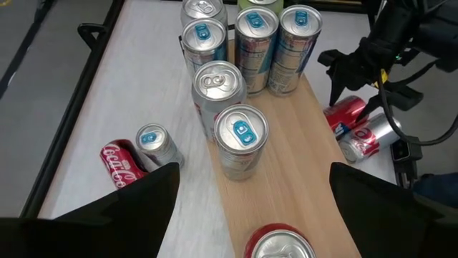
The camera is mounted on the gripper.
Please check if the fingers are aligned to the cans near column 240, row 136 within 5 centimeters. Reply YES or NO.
YES
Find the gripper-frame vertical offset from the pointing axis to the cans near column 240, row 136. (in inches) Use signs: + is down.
1.0
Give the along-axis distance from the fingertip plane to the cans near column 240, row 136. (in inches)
4.3
